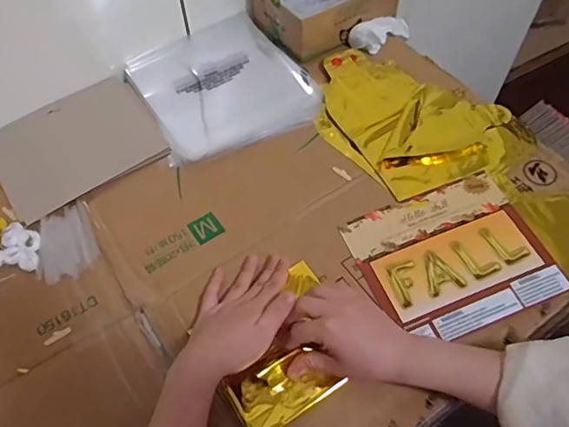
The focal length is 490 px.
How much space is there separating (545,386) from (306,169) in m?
0.342

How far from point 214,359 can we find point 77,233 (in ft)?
0.811

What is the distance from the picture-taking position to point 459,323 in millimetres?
505

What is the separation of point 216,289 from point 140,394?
0.125 meters

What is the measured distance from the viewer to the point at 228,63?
713 mm

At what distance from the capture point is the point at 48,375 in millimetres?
479

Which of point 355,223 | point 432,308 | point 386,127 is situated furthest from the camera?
point 386,127

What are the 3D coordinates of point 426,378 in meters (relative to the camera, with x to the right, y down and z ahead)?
(0.123, 0.142, 0.430)

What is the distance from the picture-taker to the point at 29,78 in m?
0.675

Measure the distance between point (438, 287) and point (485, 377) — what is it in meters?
0.123

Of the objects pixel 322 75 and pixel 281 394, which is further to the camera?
pixel 322 75

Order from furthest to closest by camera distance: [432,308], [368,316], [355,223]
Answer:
[355,223], [432,308], [368,316]

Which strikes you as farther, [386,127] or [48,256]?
[386,127]

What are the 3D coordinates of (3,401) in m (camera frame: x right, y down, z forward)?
(-0.267, 0.178, 0.463)

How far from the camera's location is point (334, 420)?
457mm

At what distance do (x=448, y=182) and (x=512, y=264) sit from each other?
12.0 cm

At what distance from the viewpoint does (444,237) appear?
21.80 inches

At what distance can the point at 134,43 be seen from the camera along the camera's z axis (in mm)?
726

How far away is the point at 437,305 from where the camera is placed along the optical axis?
0.516 m

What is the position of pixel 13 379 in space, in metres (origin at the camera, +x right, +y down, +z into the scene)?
(-0.264, 0.162, 0.476)

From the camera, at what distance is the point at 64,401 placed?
18.27 inches

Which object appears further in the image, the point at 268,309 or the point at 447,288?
the point at 447,288

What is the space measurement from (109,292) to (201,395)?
18.2 centimetres
